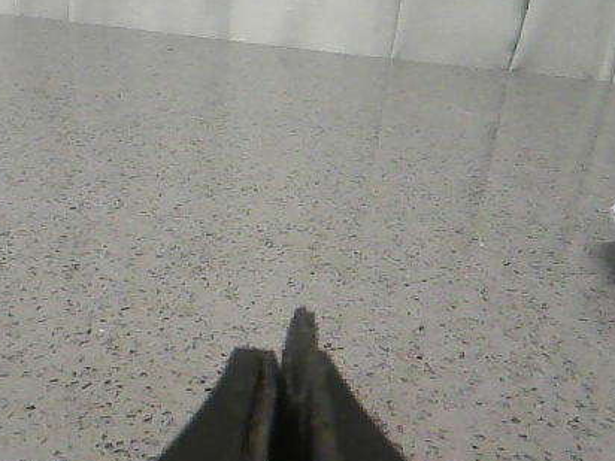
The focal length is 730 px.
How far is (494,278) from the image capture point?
330mm

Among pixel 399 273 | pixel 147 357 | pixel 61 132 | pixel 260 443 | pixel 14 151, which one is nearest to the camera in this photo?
pixel 260 443

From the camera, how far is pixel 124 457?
20.8 cm

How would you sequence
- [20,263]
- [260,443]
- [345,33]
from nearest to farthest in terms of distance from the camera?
[260,443] < [20,263] < [345,33]

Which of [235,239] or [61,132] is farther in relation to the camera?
[61,132]

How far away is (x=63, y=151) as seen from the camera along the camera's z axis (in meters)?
0.417

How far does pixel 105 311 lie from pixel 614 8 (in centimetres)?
61.4

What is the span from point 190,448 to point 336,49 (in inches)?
26.77

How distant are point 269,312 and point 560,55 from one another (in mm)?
547

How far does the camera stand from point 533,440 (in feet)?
0.770

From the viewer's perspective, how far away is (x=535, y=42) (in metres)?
0.716

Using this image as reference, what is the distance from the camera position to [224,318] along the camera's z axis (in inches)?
10.94

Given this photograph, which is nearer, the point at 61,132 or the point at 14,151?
the point at 14,151

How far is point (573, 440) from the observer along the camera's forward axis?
0.777 ft

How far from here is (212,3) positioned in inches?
28.15

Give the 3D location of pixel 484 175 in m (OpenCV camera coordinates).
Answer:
(0.108, -0.034, 0.451)

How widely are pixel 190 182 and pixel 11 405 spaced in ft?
0.630

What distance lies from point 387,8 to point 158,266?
0.479 meters

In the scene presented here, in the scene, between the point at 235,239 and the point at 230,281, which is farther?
the point at 235,239

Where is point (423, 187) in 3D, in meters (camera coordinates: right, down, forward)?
(0.067, -0.025, 0.423)

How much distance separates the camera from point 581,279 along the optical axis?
0.338 metres

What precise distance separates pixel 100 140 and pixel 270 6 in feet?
1.096

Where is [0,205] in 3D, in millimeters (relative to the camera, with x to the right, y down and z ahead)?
(-146, -12, 346)
